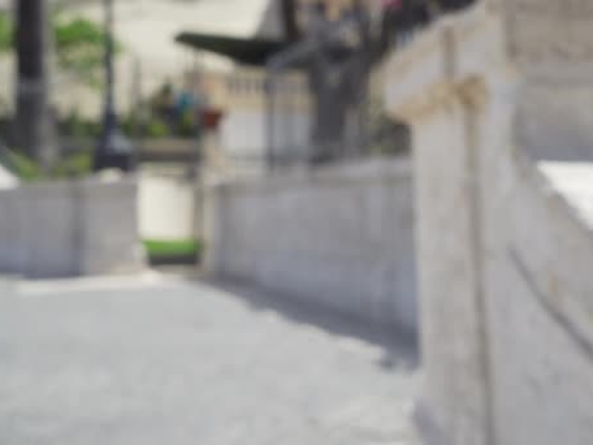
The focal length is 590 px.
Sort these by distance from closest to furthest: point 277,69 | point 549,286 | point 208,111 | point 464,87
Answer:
point 549,286
point 464,87
point 277,69
point 208,111

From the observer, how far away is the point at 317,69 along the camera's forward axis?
791cm

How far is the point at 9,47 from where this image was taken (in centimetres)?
2502

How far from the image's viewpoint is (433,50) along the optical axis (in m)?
2.00

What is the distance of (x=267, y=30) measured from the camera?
31.5m

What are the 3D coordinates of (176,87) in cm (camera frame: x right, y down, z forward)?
(-379, -425, 1894)

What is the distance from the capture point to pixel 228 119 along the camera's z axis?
42.2 feet

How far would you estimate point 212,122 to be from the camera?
36.4ft

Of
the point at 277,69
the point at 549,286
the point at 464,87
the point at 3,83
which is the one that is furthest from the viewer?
the point at 3,83

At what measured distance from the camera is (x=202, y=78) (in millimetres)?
18748

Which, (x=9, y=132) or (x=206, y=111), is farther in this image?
(x=9, y=132)

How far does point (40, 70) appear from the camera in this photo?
13146mm

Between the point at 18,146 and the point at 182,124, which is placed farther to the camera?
the point at 182,124

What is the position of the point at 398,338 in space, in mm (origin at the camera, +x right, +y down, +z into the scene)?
(847, 965, 4902)

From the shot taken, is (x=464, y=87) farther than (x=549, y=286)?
Yes

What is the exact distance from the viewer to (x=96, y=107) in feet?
84.8

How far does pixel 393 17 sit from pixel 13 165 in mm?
8533

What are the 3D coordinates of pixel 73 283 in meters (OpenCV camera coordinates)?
(-3.35, 0.91, 9.08)

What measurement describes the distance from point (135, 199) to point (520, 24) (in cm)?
884

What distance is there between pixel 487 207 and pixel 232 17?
33822 mm

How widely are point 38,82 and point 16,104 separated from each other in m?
0.67

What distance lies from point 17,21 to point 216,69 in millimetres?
9185

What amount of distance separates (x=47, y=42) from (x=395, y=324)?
11.4 m
